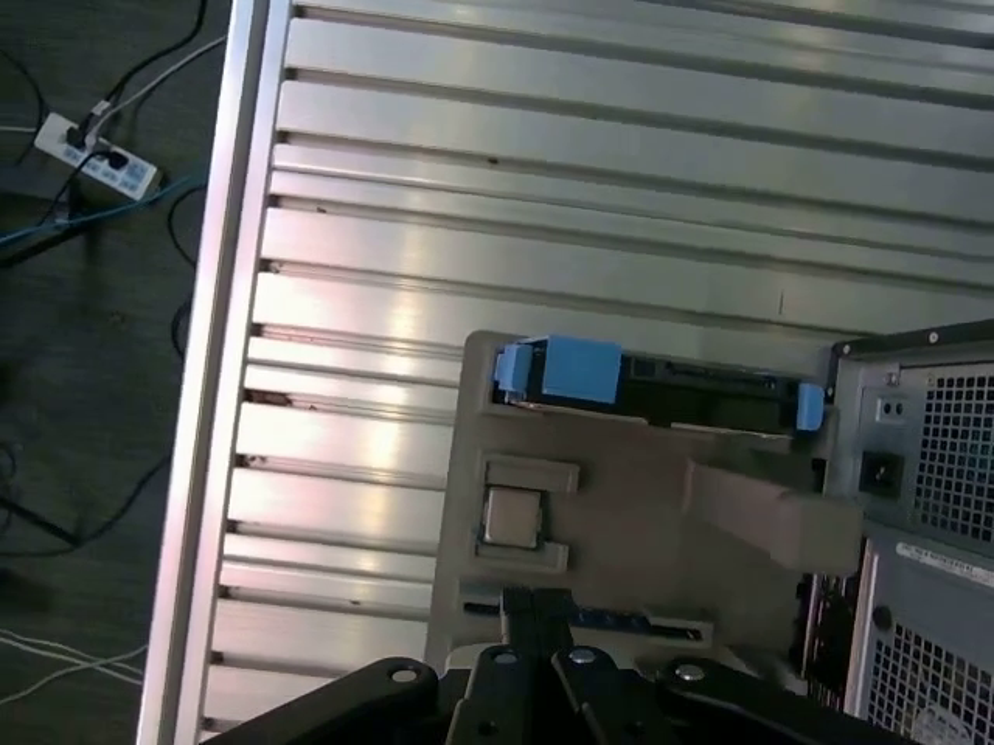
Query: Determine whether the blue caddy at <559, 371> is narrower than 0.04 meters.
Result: yes
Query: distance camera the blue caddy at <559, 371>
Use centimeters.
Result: 21.6 centimeters from the camera.
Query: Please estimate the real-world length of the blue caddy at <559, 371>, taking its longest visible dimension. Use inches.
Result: Somewhere around 4.6 inches.
